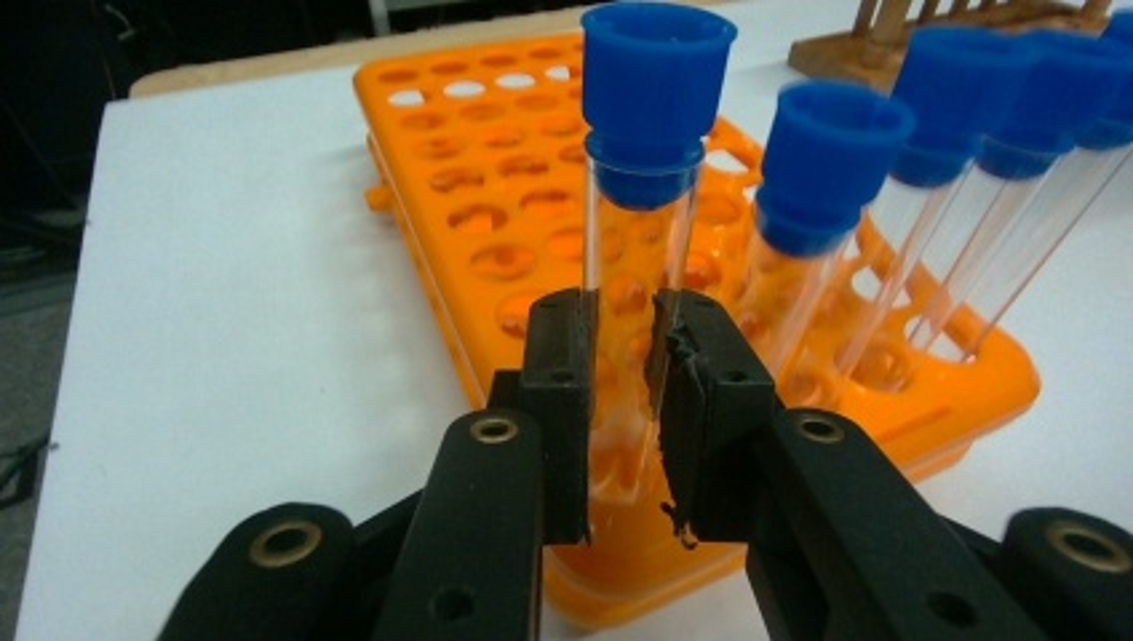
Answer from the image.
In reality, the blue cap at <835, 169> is 1.3 cm wide.
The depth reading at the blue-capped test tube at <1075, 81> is 8.3 cm.
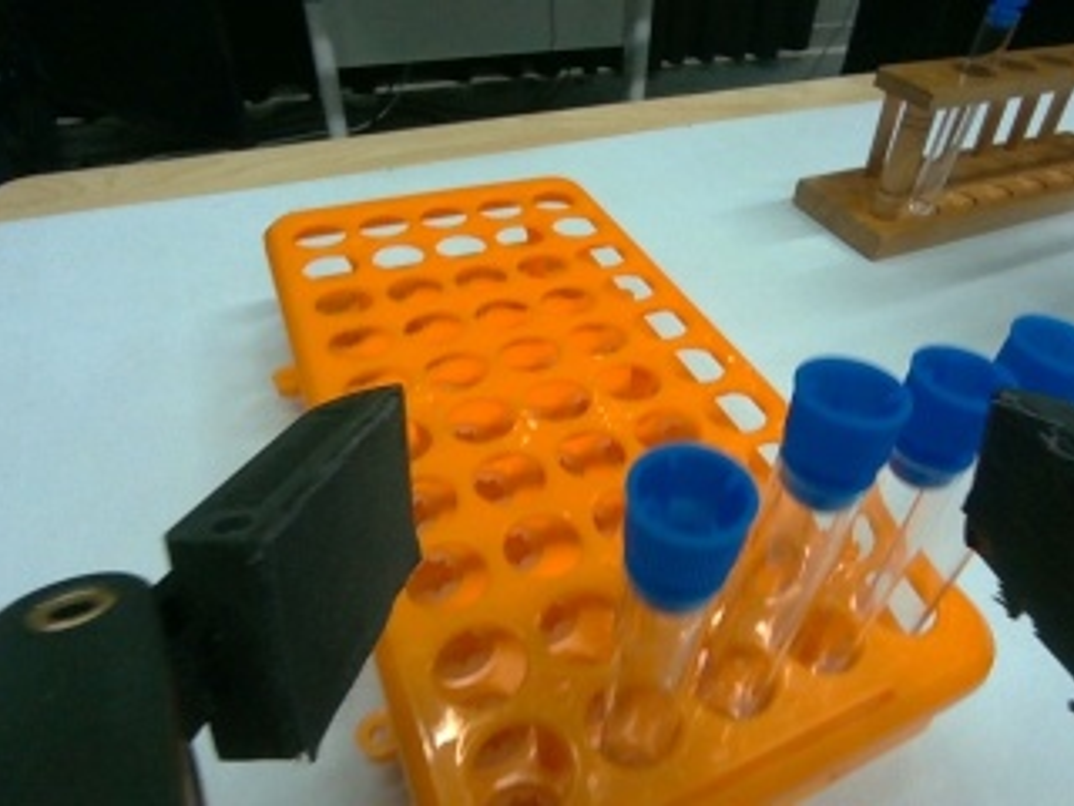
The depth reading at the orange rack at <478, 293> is 24.1 cm.
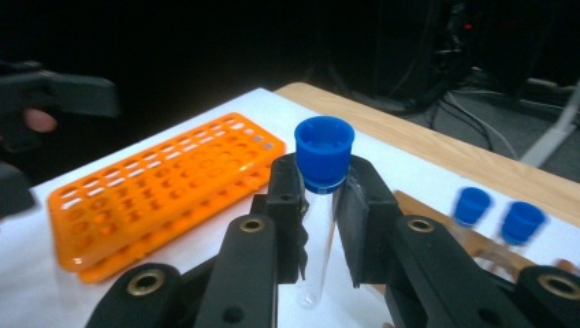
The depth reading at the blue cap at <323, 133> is 7.3 cm.
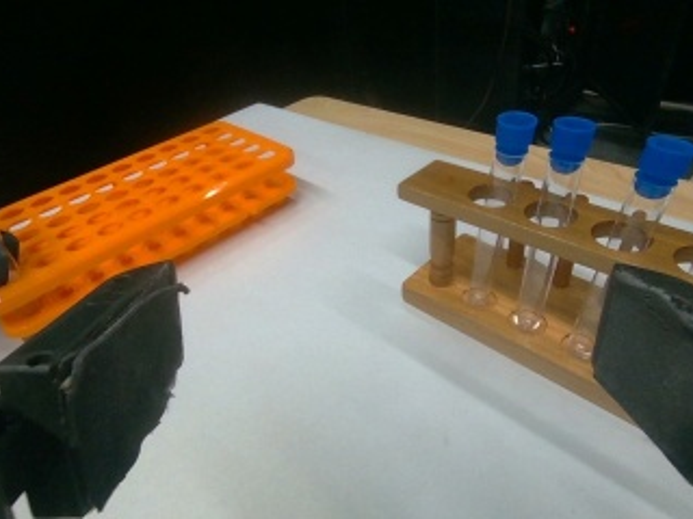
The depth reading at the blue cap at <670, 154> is 16.5 cm.
